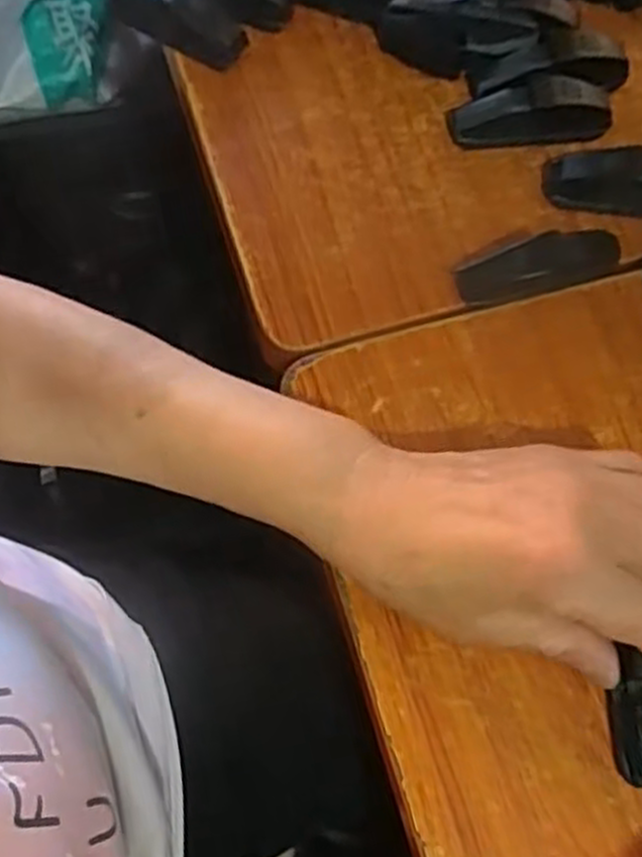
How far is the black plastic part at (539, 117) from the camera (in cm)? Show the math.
Edge pixels: (446, 118), (611, 108)
Physical span: about 7.8 cm
Apparent span = sqrt((611 - 446)^2 + (118 - 108)^2) = 165 px
Focal length: about 810 px
Depth = focal length * physical span / apparent span = 810 * 7.8 / 165 = 38.3 cm
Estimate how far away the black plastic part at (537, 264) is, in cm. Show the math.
Edge pixels: (454, 286), (620, 244)
Physical span: about 7.6 cm
Apparent span = sqrt((620 - 454)^2 + (286 - 244)^2) = 171 px
Depth = focal length * physical span / apparent span = 810 * 7.6 / 171 = 36.0 cm
